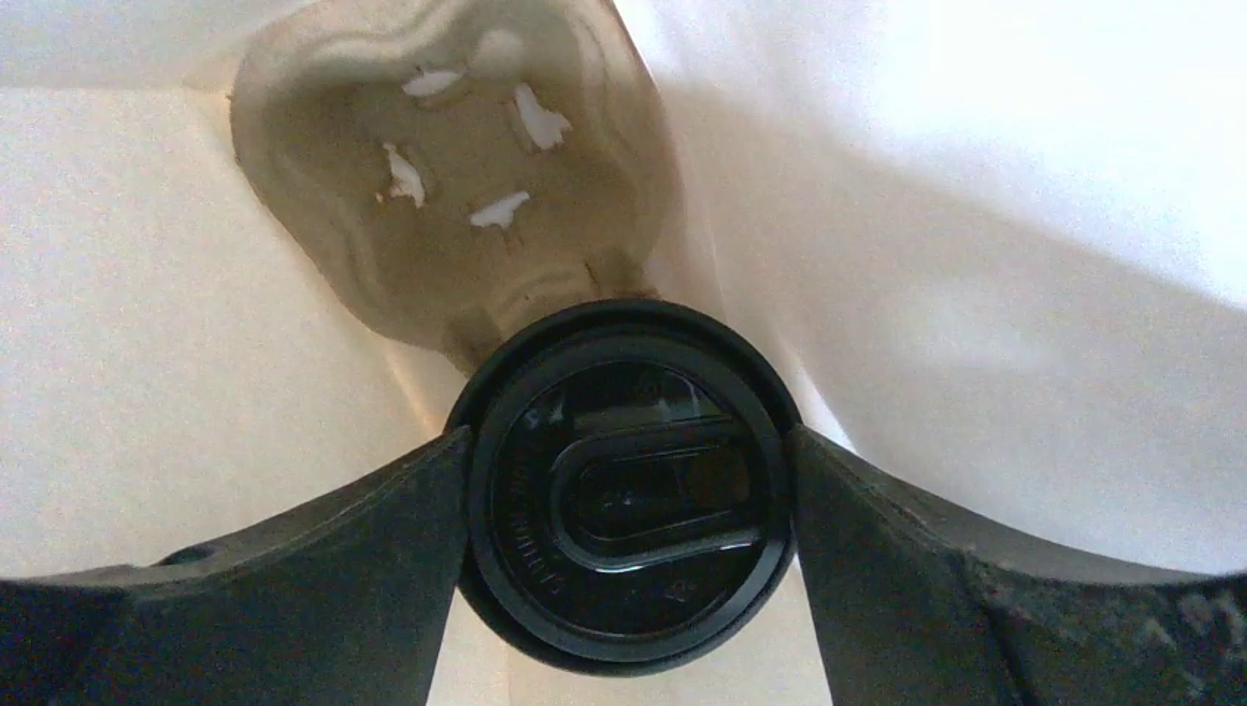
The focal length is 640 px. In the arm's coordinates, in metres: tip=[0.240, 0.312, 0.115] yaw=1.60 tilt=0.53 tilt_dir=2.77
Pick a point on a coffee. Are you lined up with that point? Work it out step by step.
Coffee: pixel (633, 425)
Spot straight below the gripper: (626, 438)
Gap right in the image ≈ 0.001 m
Gap up in the image ≈ 0.005 m
Image right, in the arm's axes = (cos(yaw), sin(yaw)) = (cos(1.60), sin(1.60)) = (-0.029, 1.000)
Image up, in the arm's axes = (-sin(yaw), cos(yaw)) = (-1.000, -0.029)
Move = gap right · image right + gap up · image up = 0.001 · (-0.029, 1.000) + 0.005 · (-1.000, -0.029) = (-0.005, 0.001) m
Goal = tip + move = (0.240, 0.312) + (-0.005, 0.001) = (0.235, 0.313) m
Length of the move = √((-0.005)² + 0.001²) = 0.005 m
Lined up (within 0.02 m)? 0.005 < 0.02, so yes
